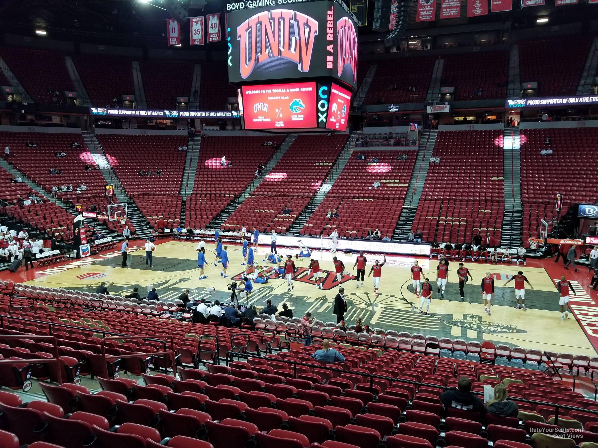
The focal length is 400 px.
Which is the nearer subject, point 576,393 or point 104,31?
point 576,393

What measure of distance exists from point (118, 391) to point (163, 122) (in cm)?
4024

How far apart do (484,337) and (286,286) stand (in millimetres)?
8378

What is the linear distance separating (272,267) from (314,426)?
16917 mm

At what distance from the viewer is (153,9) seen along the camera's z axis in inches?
1331

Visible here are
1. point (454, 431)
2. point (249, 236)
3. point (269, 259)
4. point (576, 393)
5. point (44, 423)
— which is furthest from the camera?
point (249, 236)

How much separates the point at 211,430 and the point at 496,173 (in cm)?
2898

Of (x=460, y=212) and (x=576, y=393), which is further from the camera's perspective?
(x=460, y=212)

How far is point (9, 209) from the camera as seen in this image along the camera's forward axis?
80.4 ft

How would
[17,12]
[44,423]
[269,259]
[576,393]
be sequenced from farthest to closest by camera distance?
[17,12], [269,259], [576,393], [44,423]

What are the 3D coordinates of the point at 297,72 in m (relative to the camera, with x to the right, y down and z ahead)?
(-0.04, -5.16, 13.45)

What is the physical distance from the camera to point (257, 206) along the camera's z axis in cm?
3045

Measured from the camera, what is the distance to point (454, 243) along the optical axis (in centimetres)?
2392

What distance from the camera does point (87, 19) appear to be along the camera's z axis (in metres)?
36.1

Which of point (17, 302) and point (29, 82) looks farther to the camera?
point (29, 82)

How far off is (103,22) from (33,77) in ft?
27.1

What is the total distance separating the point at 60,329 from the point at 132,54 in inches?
1630

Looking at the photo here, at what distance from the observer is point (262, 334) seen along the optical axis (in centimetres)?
1077

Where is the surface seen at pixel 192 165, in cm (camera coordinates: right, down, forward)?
(-997, -543, 3688)

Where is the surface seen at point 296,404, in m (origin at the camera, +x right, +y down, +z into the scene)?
(-0.03, 2.23, 4.87)

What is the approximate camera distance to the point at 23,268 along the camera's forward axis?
21188 millimetres

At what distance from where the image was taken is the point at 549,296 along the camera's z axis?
16406 mm

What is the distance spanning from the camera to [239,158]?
37094mm
